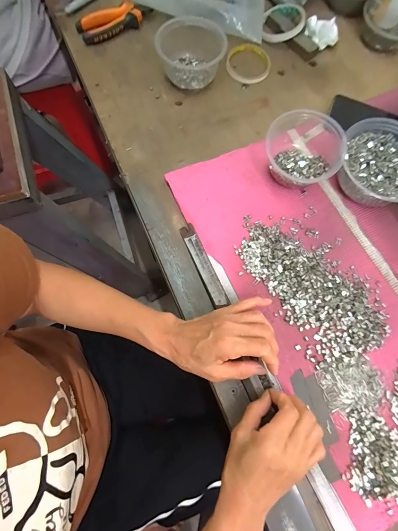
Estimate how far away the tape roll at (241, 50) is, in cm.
52.4
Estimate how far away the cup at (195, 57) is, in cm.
49.0
